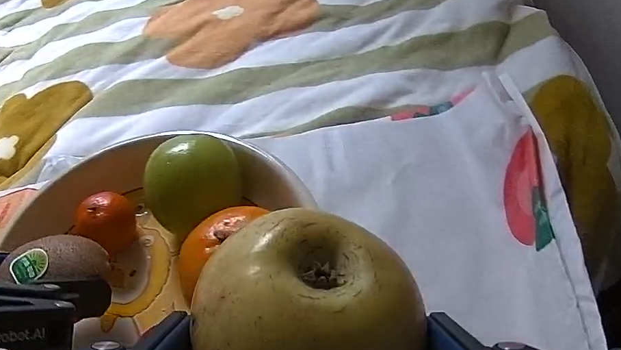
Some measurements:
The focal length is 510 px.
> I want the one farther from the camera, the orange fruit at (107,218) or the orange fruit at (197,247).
orange fruit at (107,218)
